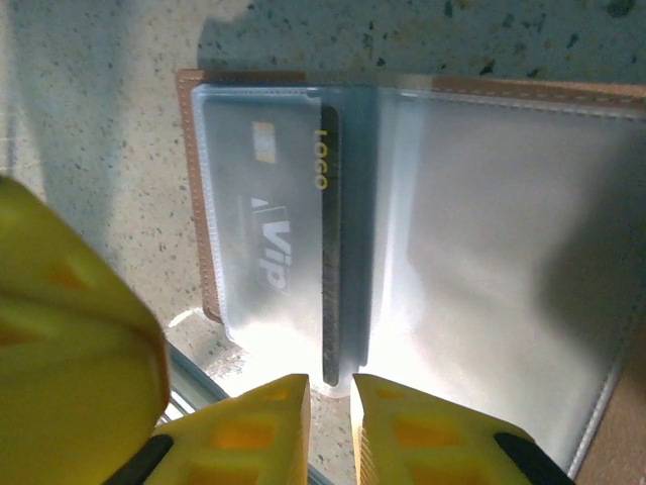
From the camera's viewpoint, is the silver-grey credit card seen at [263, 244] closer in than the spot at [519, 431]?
no
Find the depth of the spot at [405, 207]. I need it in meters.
0.093 meters
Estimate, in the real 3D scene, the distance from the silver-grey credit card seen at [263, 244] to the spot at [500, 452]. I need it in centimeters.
8.8 centimeters
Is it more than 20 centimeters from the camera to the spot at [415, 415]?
no
